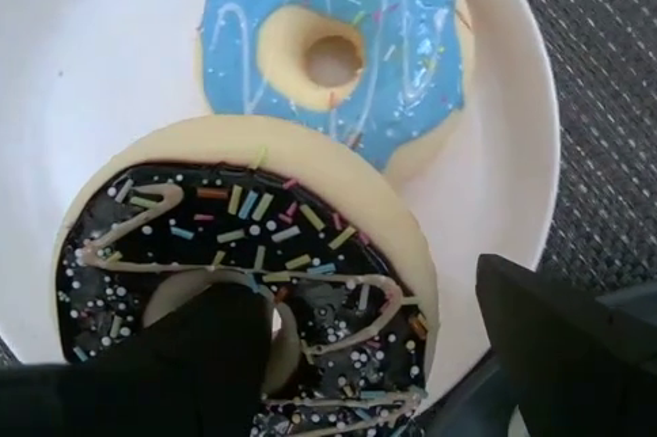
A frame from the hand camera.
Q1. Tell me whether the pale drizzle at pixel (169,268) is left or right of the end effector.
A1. Left.

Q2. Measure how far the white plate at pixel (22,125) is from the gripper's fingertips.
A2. Around 13.6 cm.

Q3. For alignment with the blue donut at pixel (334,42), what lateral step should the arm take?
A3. Left by 1.1 cm.

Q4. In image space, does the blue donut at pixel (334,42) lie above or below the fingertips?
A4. Above.

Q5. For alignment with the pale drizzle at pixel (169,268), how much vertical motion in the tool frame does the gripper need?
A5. Up by 1.4 cm.

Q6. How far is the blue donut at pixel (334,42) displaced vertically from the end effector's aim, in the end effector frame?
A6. Up by 5.2 cm.

